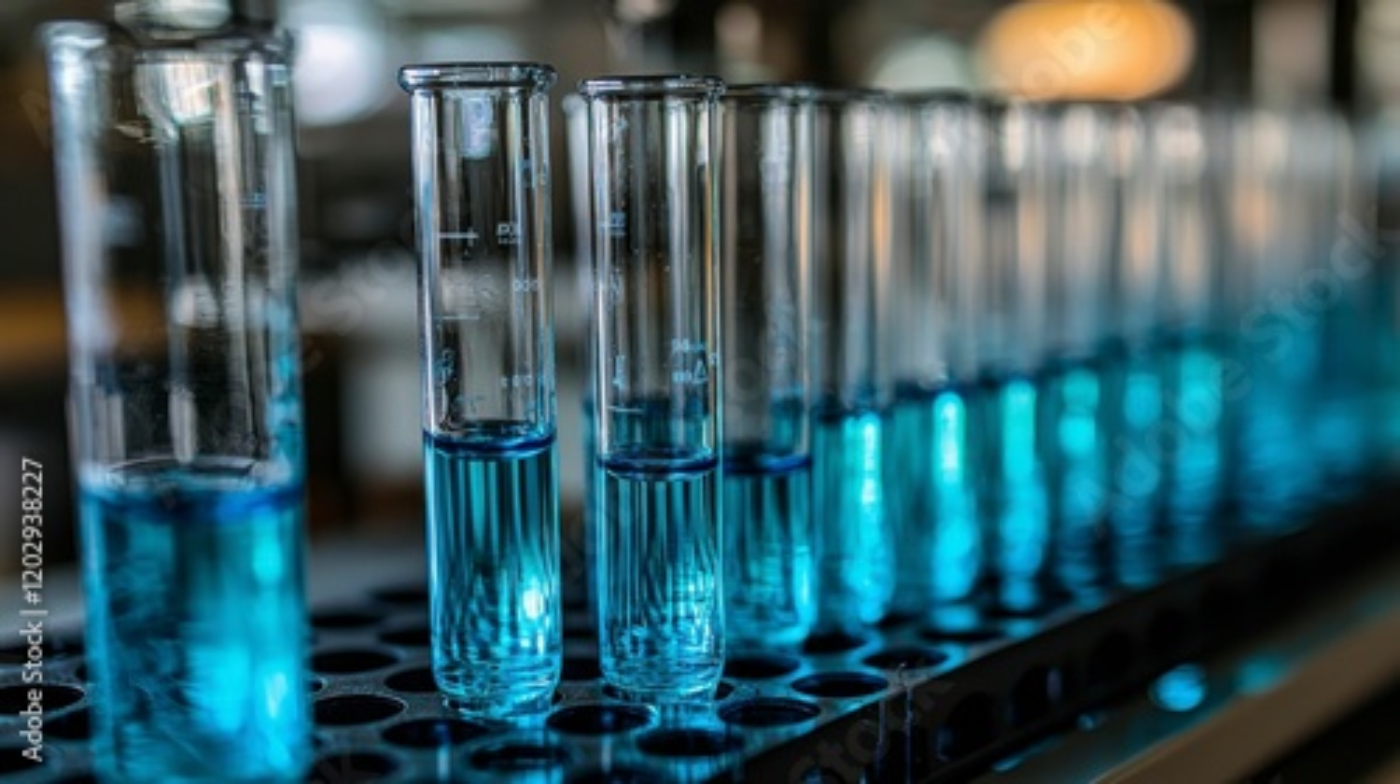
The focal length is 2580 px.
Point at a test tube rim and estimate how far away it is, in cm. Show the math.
Position in the image: (477, 77)
Opposite edges: (399, 77), (555, 74)
Span in pixels = sqrt((555 - 399)^2 + (77 - 74)^2) = 156 px
Real span: about 2.4 cm
Distance from the camera = focal length * real span / span in pixels = 2580 * 2.4 / 156 = 39.7 cm
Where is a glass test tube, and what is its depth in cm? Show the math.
Position in the image: (491, 382)
Opposite edges: (480, 68), (497, 712)
Span in pixels = sqrt((497 - 480)^2 + (712 - 68)^2) = 644 px
Real span: about 9.9 cm
Distance from the camera = focal length * real span / span in pixels = 2580 * 9.9 / 644 = 39.7 cm
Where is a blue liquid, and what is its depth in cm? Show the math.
Position in the image: (494, 572)
Opposite edges: (488, 443), (502, 715)
Span in pixels = sqrt((502 - 488)^2 + (715 - 443)^2) = 272 px
Real span: about 4.2 cm
Distance from the camera = focal length * real span / span in pixels = 2580 * 4.2 / 272 = 39.8 cm
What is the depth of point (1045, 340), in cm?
51.1
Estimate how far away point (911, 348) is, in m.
0.477
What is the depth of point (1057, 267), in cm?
51.2
